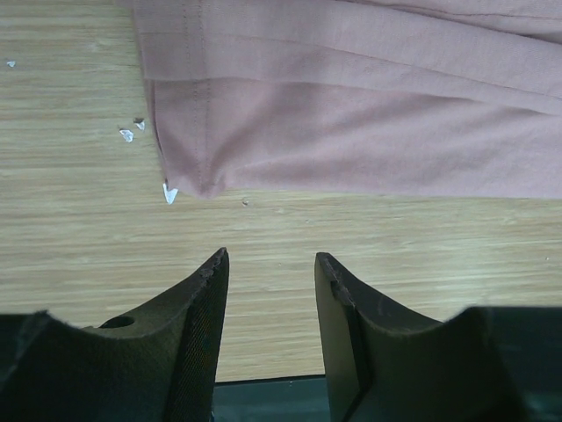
In this image, how far are the gripper's fingertips from the white scrap @ (x=170, y=193), in millimetres?
99 millimeters.

Robot, is the pink cloth @ (x=420, y=97) under 300 millimeters from your finger tips?
Yes.

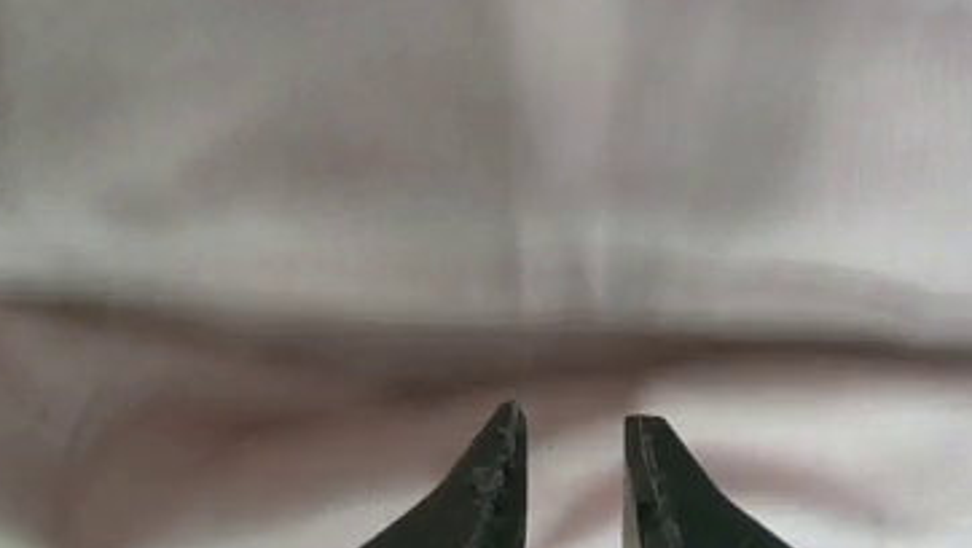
In this image, how far are the gripper's fingertips from the pink cloth @ (x=860, y=47), in millimetres?
66 millimeters.

